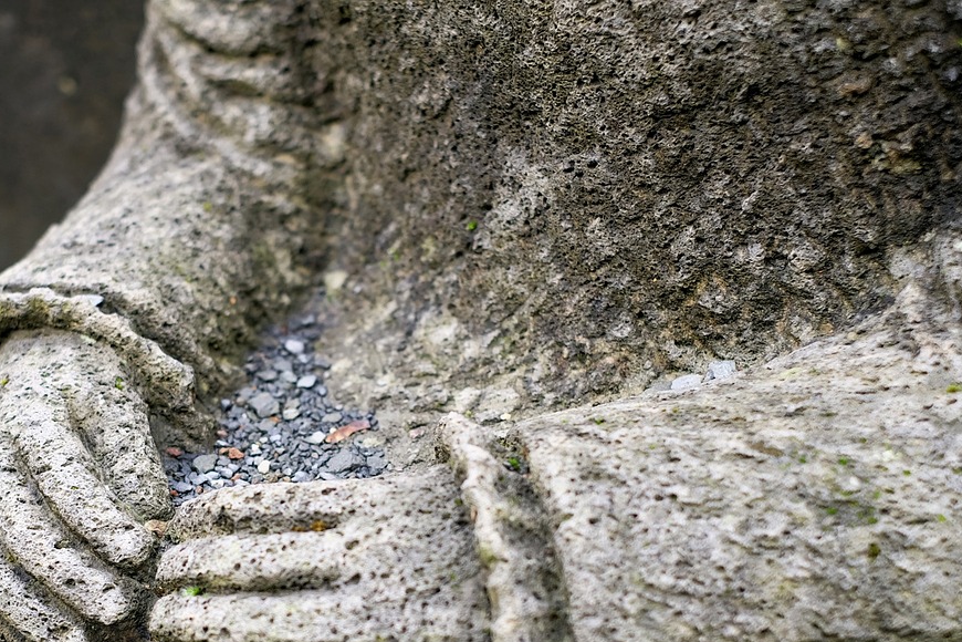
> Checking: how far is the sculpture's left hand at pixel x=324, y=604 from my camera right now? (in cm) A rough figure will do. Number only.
80
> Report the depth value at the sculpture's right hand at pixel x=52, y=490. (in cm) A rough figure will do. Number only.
88
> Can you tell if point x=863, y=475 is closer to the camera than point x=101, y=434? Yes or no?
yes
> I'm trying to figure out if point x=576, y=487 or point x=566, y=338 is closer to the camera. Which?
point x=576, y=487
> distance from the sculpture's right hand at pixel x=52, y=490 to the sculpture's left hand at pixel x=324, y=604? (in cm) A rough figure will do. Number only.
16
